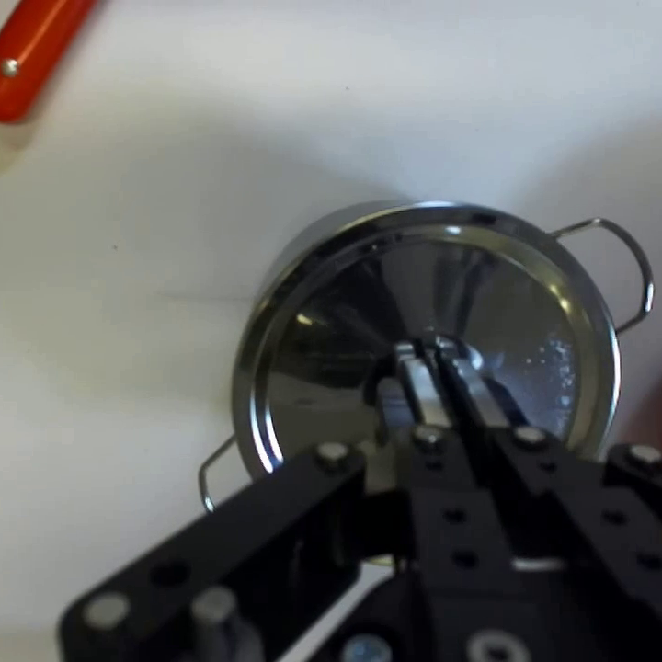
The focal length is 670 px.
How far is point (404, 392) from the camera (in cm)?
16.5
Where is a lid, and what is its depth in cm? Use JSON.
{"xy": [419, 269], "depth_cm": 18.1}
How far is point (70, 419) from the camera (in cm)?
24.3
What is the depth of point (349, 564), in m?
0.124
